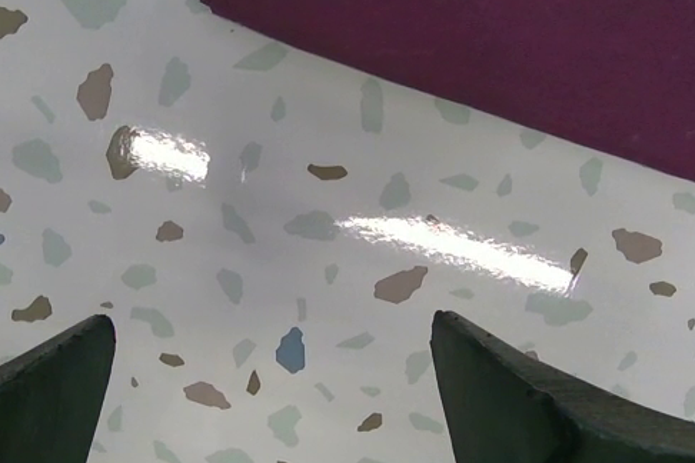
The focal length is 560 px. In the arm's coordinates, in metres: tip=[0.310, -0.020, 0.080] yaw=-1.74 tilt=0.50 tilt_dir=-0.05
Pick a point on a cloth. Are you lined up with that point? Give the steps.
Cloth: at (578, 10)
Spot straight below the gripper: (291, 234)
Offset right in the image ≈ 0.093 m
Offset up in the image ≈ 0.081 m
Image right, in the arm's axes = (cos(yaw), sin(yaw)) = (cos(-1.74), sin(-1.74)) = (-0.168, -0.986)
Image up, in the arm's axes = (-sin(yaw), cos(yaw)) = (0.986, -0.168)
Move = offset right × image right + offset up × image up = 0.093 × (-0.168, -0.986) + 0.081 × (0.986, -0.168) = (0.064, -0.105) m
New position = tip + move = (0.310, -0.020) + (0.064, -0.105) = (0.374, -0.125) m
Distance to move = √(0.064² + (-0.105)²) = 0.123 m
Lined up (within 0.02 m)? 0.123 ≥ 0.02, so no
